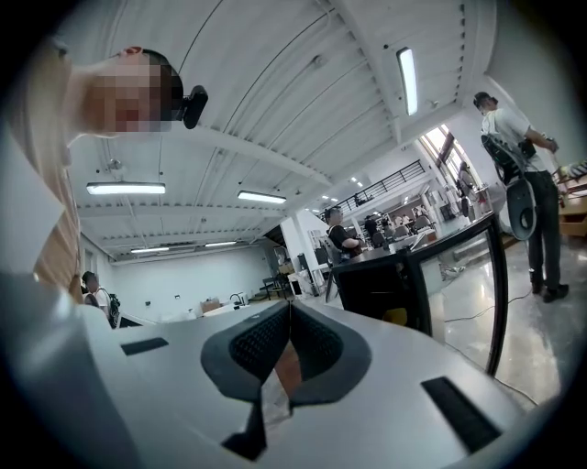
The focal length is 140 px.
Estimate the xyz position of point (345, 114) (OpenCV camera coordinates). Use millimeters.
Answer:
(823, -1827, 1673)

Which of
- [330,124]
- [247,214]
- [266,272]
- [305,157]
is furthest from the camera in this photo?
[266,272]

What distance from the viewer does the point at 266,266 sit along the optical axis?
5338mm

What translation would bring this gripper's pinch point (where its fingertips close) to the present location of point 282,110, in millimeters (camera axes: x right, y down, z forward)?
(-104, -1622, 1332)

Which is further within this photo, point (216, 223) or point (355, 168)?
point (216, 223)

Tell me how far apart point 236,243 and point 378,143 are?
5.241 metres

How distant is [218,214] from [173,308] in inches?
149.78

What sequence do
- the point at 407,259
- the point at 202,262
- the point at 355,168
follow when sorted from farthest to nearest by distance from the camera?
the point at 202,262
the point at 355,168
the point at 407,259

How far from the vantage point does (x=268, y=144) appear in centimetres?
193.3

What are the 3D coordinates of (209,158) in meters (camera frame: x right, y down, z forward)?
(-1.240, -1.135, 1.781)

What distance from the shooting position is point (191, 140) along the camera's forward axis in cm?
126.3

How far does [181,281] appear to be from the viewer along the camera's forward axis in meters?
3.922

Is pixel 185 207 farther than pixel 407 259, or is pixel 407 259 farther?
pixel 185 207

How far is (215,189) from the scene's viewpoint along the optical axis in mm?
2520

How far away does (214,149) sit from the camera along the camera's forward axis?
167.8cm

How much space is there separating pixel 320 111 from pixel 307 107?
21.5cm

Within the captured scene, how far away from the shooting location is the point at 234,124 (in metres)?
1.423

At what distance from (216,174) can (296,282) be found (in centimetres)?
351.3

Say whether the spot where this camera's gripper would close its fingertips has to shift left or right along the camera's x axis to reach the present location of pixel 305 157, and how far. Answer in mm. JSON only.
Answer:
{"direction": "right", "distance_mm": 281}

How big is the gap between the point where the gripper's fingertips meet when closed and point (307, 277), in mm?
4082

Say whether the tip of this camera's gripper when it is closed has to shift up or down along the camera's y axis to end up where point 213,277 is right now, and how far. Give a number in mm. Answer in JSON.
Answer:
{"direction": "down", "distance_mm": 1536}

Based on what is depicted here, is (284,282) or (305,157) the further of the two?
(284,282)

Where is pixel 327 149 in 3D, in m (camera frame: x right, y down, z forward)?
(0.704, -1.620, 2.428)

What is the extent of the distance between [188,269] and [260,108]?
513.2 cm

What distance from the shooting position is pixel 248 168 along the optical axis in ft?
7.540

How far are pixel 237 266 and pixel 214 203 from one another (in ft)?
8.964

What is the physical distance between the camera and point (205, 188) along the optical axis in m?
2.378
